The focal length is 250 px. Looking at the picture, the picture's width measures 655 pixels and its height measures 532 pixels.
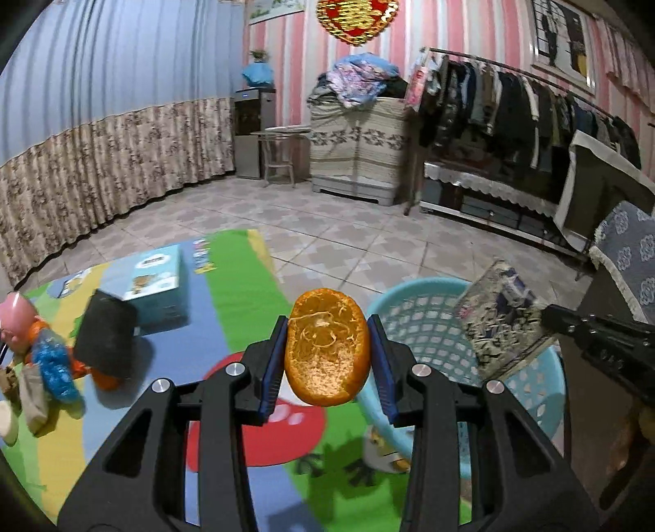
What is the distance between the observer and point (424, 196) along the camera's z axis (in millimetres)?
1875

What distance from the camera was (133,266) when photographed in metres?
0.259

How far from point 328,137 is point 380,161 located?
47.9cm

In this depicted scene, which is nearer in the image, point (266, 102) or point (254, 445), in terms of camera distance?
point (254, 445)

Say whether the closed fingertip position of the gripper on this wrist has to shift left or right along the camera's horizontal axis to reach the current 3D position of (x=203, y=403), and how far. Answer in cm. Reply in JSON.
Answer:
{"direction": "left", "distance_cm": 3.4}

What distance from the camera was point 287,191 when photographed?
2213mm

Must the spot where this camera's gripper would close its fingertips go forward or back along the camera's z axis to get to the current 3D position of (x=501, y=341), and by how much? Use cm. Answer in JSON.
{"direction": "forward", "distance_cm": 5.7}

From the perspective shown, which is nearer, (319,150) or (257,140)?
(319,150)

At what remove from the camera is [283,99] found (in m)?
2.351

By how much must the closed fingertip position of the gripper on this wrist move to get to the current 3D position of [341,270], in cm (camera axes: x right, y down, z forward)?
(6.5, 1.2, 107.2)

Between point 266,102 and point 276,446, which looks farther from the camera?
point 266,102

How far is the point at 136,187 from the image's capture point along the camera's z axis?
181.2 centimetres

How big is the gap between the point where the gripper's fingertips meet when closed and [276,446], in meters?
0.113

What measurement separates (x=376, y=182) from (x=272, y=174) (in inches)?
46.15

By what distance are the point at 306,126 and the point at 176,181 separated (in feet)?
4.714

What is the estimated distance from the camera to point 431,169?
1.722 m

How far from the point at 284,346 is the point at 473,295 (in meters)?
0.228

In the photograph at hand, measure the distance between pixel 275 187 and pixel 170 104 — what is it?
143.7 cm

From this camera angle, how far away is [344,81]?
60.89 inches

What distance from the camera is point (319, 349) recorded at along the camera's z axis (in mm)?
96

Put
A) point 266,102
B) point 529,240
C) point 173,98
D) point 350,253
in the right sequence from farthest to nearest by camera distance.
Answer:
point 266,102 > point 173,98 > point 529,240 > point 350,253

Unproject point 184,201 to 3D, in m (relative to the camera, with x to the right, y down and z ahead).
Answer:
(-1.337, -0.554, 2.052)

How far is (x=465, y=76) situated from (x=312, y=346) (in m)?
1.968

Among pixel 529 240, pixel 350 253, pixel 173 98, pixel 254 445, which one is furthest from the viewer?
pixel 173 98

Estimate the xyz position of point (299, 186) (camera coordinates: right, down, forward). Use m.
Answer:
(-0.270, -0.707, 2.357)

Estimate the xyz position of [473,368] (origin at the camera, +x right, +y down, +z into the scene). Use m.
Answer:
(0.226, 0.167, 0.318)

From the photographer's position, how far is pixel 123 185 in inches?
65.74
